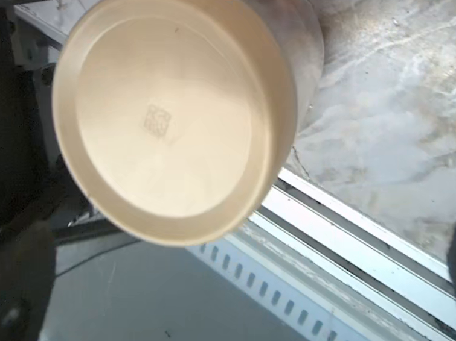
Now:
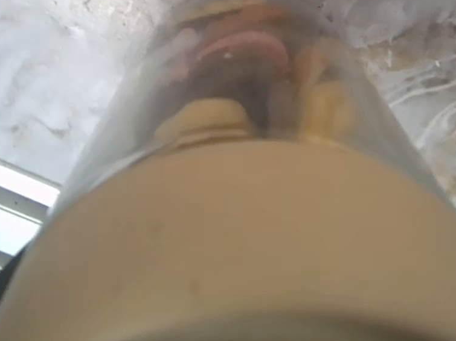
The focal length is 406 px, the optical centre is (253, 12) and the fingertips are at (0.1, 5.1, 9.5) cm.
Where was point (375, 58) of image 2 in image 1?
[345, 21]
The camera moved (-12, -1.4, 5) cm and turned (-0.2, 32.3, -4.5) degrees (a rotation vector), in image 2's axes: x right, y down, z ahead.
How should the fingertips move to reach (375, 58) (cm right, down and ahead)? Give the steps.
Match in image 1: (345, 21)
Lens distortion: small
Without the rotation = (345, 21) rotated by (0.2, -32.3, 4.5) degrees = (108, 18)
Disparity in x = 108 − 375 = -267 px
Pixels from centre = 108 − 253 = -145 px
Depth = (focal length × move right − pixels from centre × move ahead) ÷ disparity = (406 × (-12) − (-145) × 5) ÷ (-267) = (-4872 − (-725)) ÷ (-267) = -4147 ÷ (-267) = 15.5 cm
Right of the camera = (x − centre x) × depth ÷ focal length = (375 − 253) × 15.5 ÷ 406 = 4.7 cm
Down from the camera = (y − centre y) × depth ÷ focal length = (58 − 12) × 15.5 ÷ 406 = 1.8 cm
Offset = (right, down, depth) − fingertips = (4.7, 1.8, 15.5) − (0.1, 5.1, 9.5) = (4.6, -3.3, 6.0) cm
Would the fingertips close on that exact spot? no
